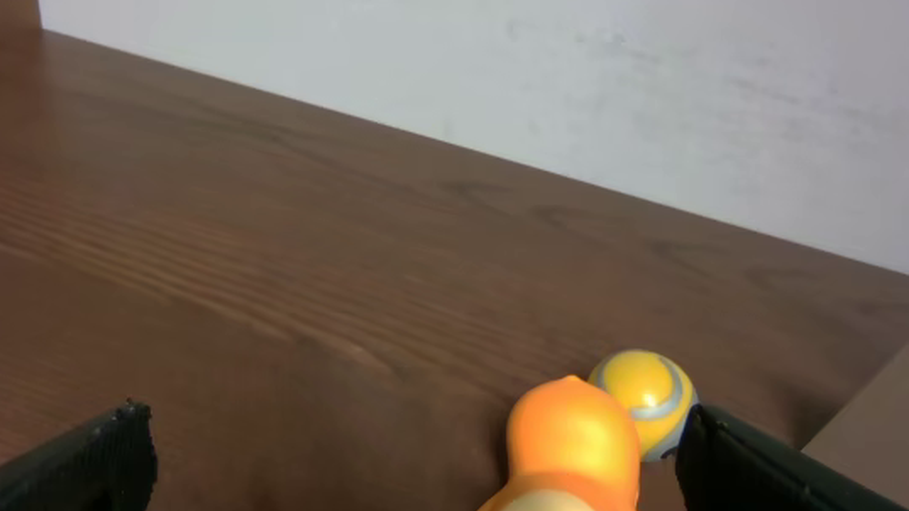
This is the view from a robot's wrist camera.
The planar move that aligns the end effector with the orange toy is 6 cm to the right and 10 cm down.
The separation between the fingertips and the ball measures 23 cm.
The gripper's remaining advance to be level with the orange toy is 7 cm.
